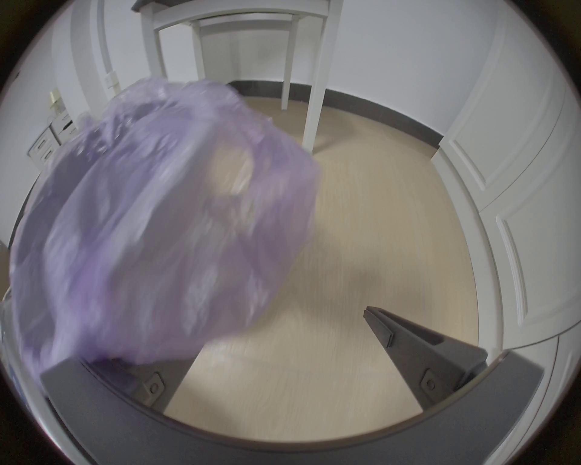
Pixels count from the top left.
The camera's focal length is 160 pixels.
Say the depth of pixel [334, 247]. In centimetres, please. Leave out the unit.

29.8

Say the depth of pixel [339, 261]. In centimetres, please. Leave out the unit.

28.5

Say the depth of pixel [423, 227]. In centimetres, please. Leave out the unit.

34.7

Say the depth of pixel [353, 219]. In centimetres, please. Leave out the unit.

33.5

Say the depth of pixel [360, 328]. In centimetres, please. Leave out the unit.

22.9

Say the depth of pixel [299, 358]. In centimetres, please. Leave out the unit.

20.2

